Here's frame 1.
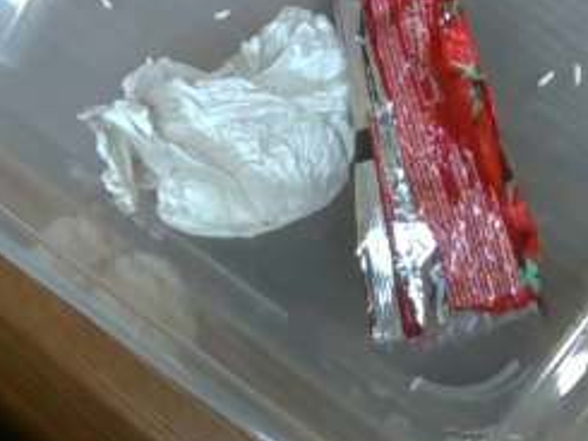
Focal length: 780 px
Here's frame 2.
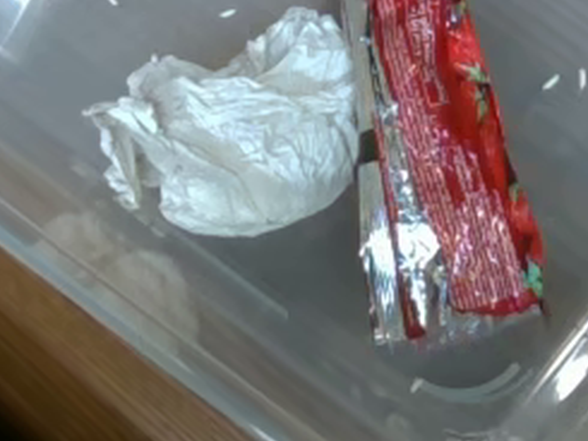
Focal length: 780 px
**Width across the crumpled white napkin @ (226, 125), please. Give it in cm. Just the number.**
5.5

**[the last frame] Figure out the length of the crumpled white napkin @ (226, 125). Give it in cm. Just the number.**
8.7

